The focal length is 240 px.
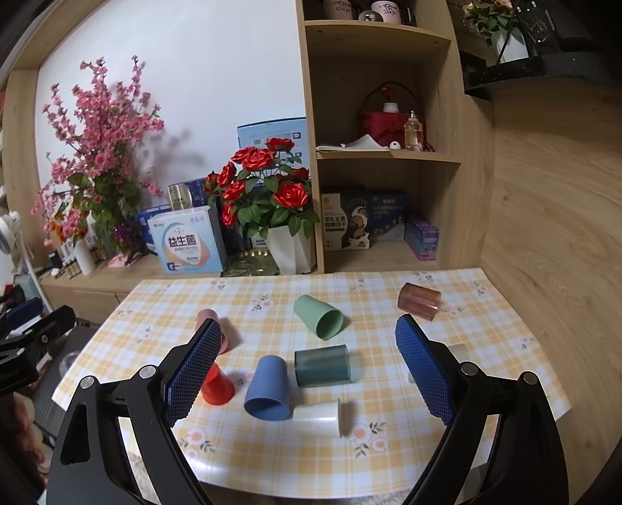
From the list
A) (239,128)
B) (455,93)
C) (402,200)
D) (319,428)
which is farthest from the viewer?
(402,200)

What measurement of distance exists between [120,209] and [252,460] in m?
1.225

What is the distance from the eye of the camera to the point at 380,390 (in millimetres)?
365

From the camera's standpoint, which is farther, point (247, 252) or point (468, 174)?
point (247, 252)

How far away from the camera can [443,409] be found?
6.1cm

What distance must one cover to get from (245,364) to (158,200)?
38.87 inches

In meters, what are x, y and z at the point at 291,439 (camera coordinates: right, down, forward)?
(-0.029, 0.288, 0.293)

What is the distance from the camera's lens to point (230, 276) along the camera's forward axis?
0.805m

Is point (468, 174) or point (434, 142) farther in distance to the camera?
point (434, 142)

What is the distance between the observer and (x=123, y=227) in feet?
3.076

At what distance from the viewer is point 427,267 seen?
760mm

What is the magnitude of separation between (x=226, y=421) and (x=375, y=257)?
27.74 inches

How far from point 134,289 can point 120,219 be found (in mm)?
499

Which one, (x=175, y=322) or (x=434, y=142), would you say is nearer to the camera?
(x=175, y=322)

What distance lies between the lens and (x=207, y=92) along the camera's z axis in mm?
798

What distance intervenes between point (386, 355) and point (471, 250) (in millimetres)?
484

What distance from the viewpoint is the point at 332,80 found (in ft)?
2.475

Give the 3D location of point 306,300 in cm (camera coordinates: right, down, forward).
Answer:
(-1.1, 10.7, 53.1)

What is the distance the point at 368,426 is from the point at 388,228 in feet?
2.532

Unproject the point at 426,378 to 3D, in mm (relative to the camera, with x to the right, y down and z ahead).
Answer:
(45, 49, 78)

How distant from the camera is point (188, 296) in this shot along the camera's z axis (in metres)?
0.659

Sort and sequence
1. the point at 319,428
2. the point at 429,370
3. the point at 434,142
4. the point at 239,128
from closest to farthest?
the point at 429,370
the point at 319,428
the point at 434,142
the point at 239,128

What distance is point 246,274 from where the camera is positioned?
0.809 meters
